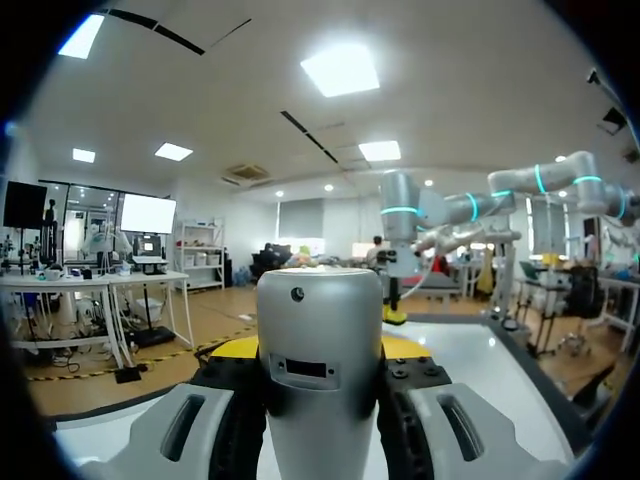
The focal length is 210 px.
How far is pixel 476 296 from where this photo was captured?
379.4 centimetres

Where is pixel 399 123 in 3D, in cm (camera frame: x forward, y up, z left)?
(230.5, 161.7, -97.4)

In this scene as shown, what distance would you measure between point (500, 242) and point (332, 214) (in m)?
4.345

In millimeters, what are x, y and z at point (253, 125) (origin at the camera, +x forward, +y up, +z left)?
(2410, 1648, 964)

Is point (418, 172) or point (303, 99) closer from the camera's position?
point (303, 99)

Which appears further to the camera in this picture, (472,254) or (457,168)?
(472,254)

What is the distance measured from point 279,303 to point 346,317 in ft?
0.078

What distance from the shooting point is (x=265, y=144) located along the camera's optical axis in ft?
9.744

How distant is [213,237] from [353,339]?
5545mm

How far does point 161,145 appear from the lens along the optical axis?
93.91 inches

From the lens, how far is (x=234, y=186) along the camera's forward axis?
4896mm

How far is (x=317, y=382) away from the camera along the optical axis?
0.066 meters

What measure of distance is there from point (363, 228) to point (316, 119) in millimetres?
3328

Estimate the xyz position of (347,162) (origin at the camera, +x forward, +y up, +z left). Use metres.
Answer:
(3.714, 1.579, -0.421)

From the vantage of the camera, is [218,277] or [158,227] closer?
[158,227]

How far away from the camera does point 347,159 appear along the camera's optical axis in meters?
3.583

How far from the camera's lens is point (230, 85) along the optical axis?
1558mm

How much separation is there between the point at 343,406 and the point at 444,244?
1.700 m

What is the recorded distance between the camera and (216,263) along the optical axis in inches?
177.90

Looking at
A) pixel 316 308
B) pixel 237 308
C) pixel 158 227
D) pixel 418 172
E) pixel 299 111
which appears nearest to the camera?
pixel 316 308

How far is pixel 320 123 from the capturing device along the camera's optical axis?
244.8cm

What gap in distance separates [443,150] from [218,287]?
5502 millimetres

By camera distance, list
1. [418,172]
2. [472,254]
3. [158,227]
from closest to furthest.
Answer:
1. [158,227]
2. [418,172]
3. [472,254]
